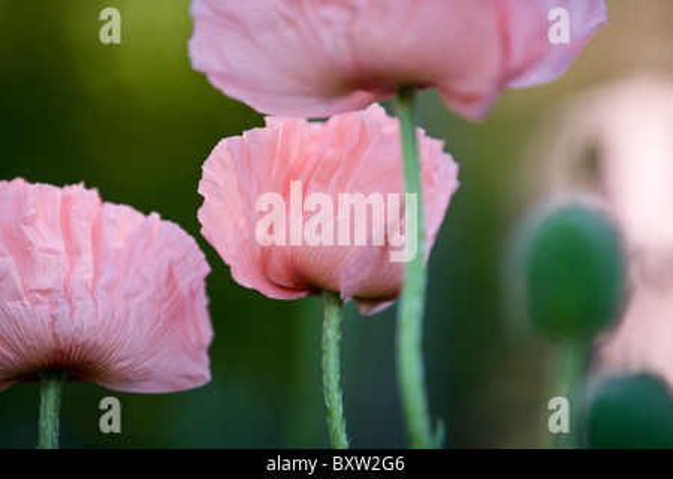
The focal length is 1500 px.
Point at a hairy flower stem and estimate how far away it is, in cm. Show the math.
Location: (412, 291)
Edges: (409, 87), (418, 446)
Apparent span = √((418 - 409)² + (446 - 87)²) = 359 px
Real span ≈ 13.0 cm
Distance from the camera = focal length · real span / apparent span = 1500 · 13.0 / 359 = 54.3 cm
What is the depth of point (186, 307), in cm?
67.3
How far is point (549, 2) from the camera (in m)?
0.583
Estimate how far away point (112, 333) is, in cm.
65.7
